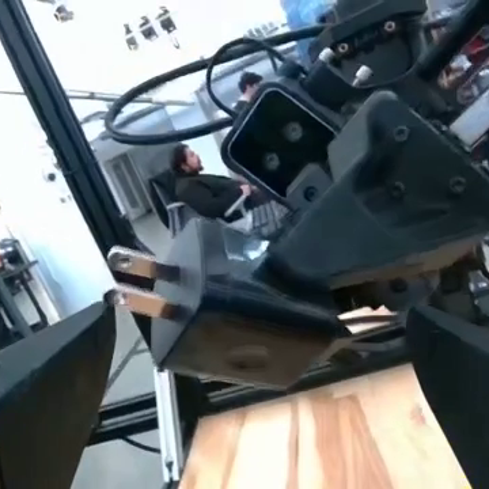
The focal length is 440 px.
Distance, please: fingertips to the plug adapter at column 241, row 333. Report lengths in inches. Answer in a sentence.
The straight-line distance between the gripper tips and the plug adapter at column 241, row 333 is 0.4 inches.
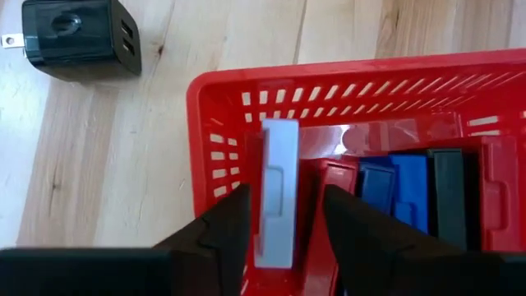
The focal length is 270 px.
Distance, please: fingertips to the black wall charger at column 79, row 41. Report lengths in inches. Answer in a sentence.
The straight-line distance between the gripper tips and the black wall charger at column 79, row 41 is 4.4 inches.
